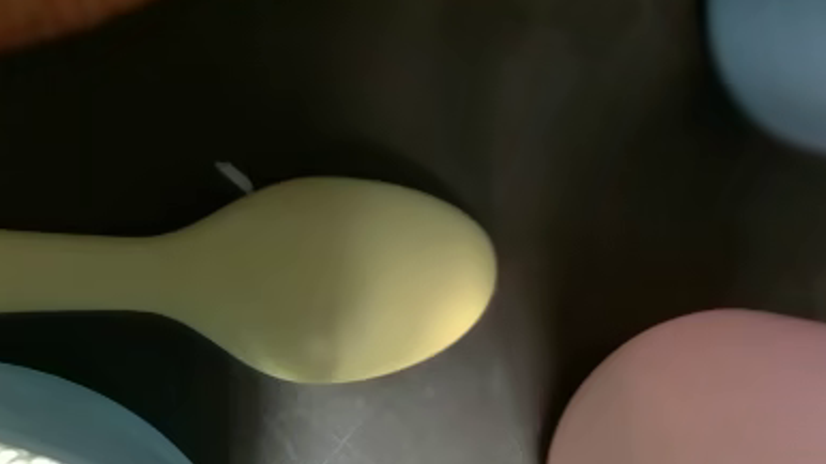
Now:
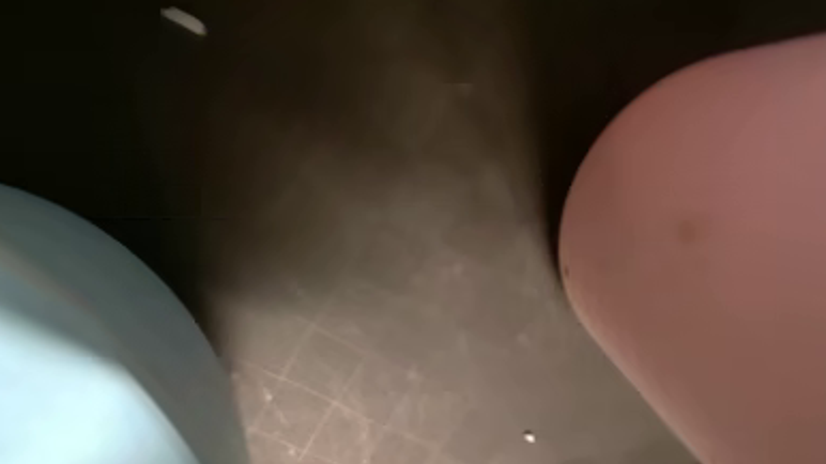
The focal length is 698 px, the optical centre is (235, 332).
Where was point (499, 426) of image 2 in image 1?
out of view
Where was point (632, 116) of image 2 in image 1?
[643, 351]
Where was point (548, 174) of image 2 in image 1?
[552, 381]
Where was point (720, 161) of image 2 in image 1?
[750, 451]
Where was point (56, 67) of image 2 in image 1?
[95, 195]
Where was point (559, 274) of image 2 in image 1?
out of view
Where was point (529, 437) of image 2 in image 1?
out of view
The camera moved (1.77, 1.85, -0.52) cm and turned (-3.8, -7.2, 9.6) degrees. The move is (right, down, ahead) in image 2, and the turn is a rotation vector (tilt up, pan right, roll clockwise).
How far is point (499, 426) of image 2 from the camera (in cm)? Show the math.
In image 1: out of view, so can't triangulate
Estimated depth ≈ 14.5 cm
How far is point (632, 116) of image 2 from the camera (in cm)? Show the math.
In image 1: (643, 351)
Lens distortion: small
Corrected for the turn = (643, 351) rotated by (3.8, 7.2, -9.6) degrees = (765, 222)
Shift in x = 765 - 632 = 133 px
Pixels from centre = 765 - 235 = 530 px
Depth = (focal length × move right - pixels from centre × move ahead) / shift = (698 × 1.77 - 530 × (-0.52)) / 133 = (1235.46 - (-275.6)) / 133 = 1511.06 / 133 = 11.4 cm
